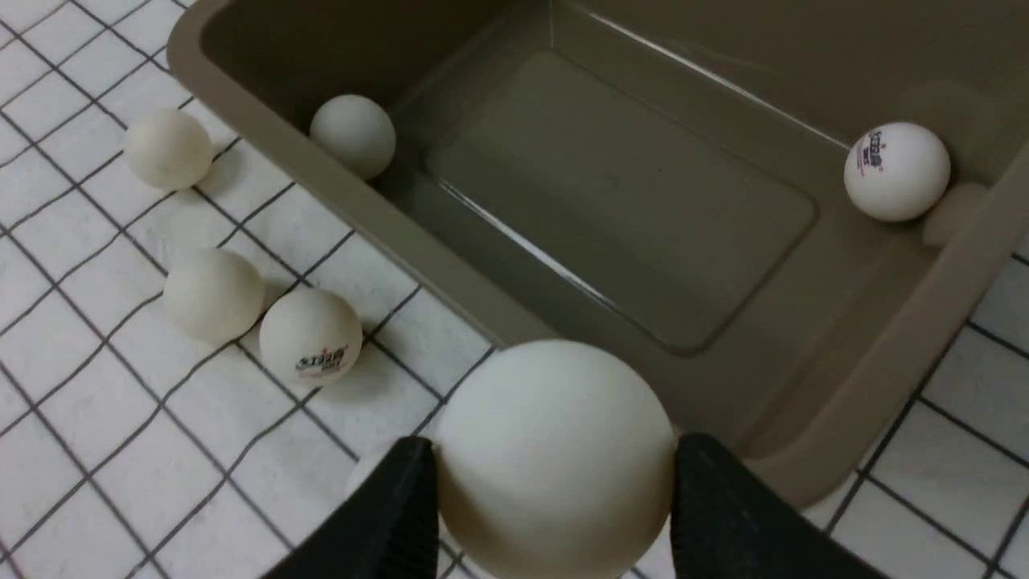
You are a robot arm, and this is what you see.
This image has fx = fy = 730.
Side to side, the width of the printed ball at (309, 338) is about 40 mm.
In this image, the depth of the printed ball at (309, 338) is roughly 289 mm.
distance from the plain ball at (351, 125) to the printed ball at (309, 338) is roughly 109 mm
